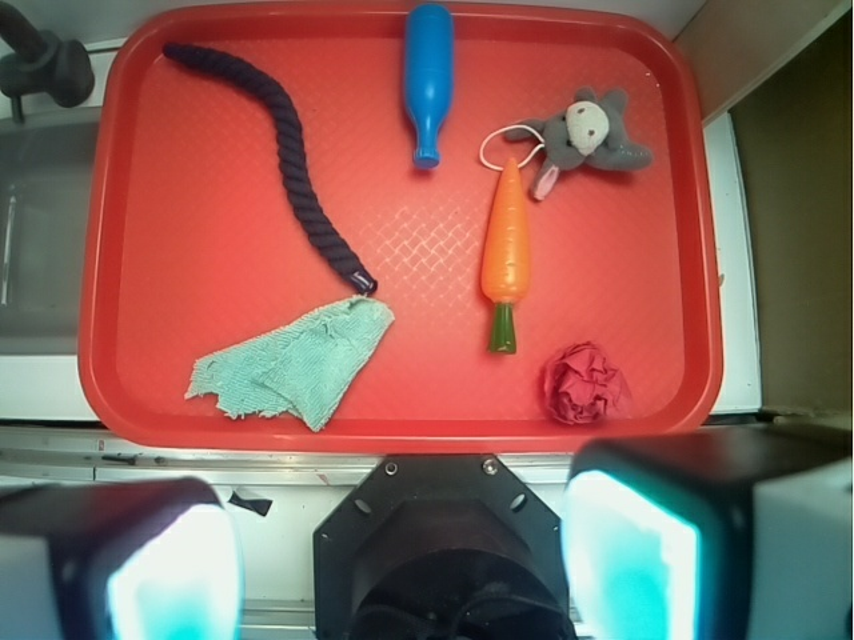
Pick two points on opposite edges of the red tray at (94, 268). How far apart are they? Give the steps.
Physical span ≈ 40.6 cm
Opposite edges: (88, 227), (713, 227)
Apparent span = 713 − 88 = 625 px
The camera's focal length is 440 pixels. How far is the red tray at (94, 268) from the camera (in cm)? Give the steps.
Distance from the camera = focal length × physical span ÷ apparent span = 440 × 40.6 ÷ 625 = 28.6 cm
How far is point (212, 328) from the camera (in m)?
0.277
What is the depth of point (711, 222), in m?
0.281
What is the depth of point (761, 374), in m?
0.292
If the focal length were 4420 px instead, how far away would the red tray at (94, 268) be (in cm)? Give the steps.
Distance from the camera = focal length × physical span ÷ apparent span = 4420 × 40.6 ÷ 625 = 287.1 cm
